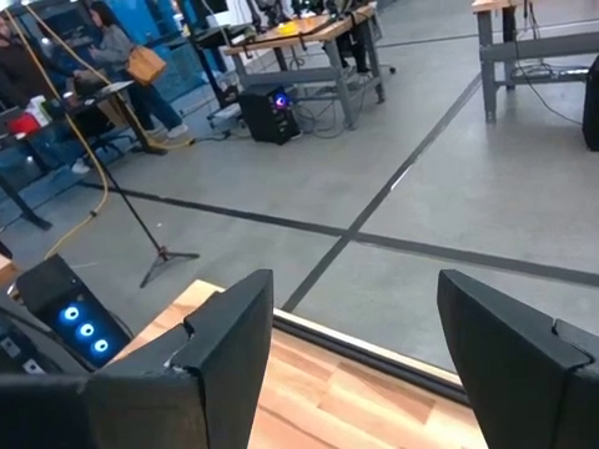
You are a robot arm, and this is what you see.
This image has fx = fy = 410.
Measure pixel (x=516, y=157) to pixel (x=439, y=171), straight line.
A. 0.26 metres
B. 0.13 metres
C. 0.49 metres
C

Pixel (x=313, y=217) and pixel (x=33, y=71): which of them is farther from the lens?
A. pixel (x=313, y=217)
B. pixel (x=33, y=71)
B

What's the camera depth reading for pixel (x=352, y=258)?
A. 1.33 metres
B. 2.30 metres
B

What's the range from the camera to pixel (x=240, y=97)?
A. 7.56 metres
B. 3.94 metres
B

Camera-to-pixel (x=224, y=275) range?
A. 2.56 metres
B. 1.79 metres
A

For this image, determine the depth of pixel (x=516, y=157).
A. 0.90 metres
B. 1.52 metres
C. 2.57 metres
C

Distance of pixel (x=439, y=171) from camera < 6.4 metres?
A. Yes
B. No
A

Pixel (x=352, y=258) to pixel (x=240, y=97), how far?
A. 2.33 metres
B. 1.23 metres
A

